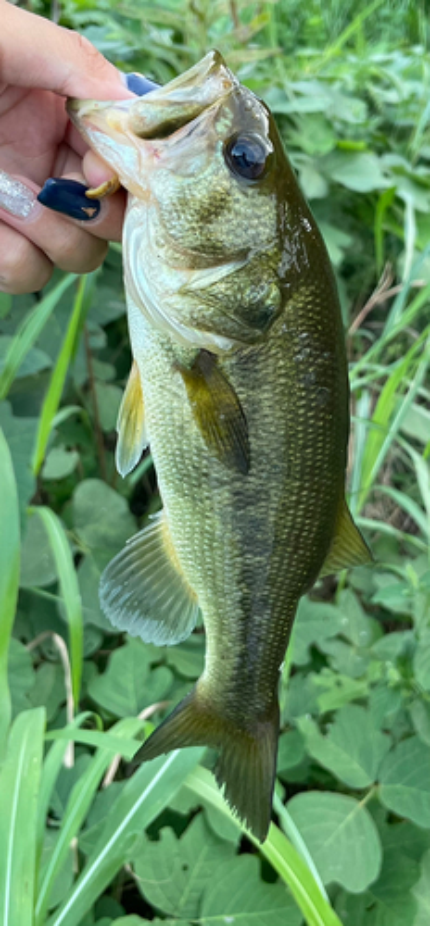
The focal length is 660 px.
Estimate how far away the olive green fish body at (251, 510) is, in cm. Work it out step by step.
Opposite edges: (242, 266), (260, 715)
Real size: about 14.2 cm
Apparent size = sqrt((260 - 242)^2 + (715 - 266)^2) = 449 px
Distance from the camera = focal length * real size / apparent size = 660 * 14.2 / 449 = 20.9 cm
